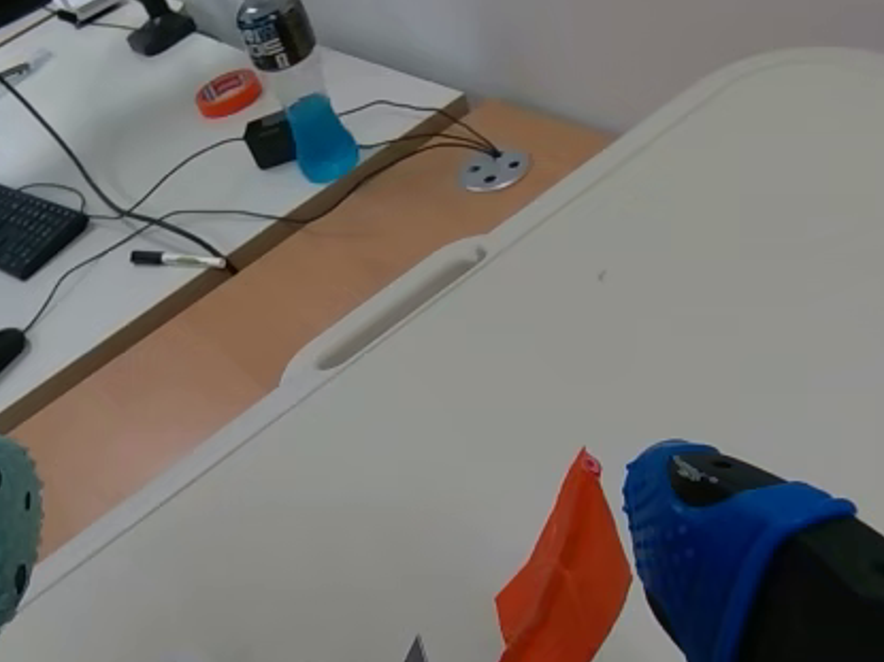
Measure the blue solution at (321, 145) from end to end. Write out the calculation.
True span ≈ 8.9 cm
Edge pixels: (294, 102), (341, 176)
Span in the image = √((341 − 294)² + (176 − 102)²) = 88 px
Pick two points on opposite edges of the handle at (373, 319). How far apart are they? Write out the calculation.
True span ≈ 12.5 cm
Edge pixels: (287, 384), (480, 240)
Span in the image = √((480 − 287)² + (384 − 240)²) = 241 px
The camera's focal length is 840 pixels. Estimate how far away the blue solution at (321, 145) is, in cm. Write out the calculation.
Distance = focal length × true span / span in the image = 840 × 8.9 / 88 = 85.0 cm
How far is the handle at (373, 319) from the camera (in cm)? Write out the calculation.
Distance = focal length × true span / span in the image = 840 × 12.5 / 241 = 43.6 cm
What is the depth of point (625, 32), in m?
0.720
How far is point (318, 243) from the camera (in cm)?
85.9
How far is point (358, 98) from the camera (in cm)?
100.7
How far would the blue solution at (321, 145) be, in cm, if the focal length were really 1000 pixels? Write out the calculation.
Distance = focal length × true span / span in the image = 1000 × 8.9 / 88 = 101.1 cm
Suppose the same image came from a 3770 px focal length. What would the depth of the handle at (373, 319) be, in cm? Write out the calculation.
Distance = focal length × true span / span in the image = 3770 × 12.5 / 241 = 195.5 cm
